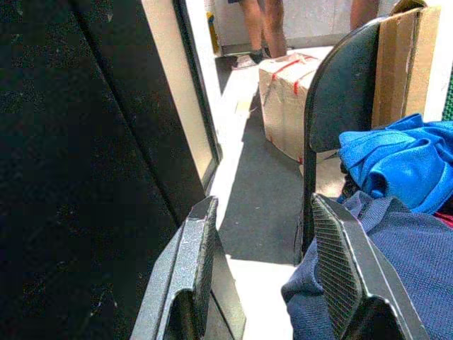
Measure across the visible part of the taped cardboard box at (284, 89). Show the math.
Actual size ≈ 37.0 cm
Opposite edges: (275, 145), (291, 54)
Size in pixels = sqrt((291 - 275)^2 + (145 - 54)^2) = 92 px
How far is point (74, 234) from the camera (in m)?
0.17
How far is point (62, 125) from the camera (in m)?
0.17
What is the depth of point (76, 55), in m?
0.18
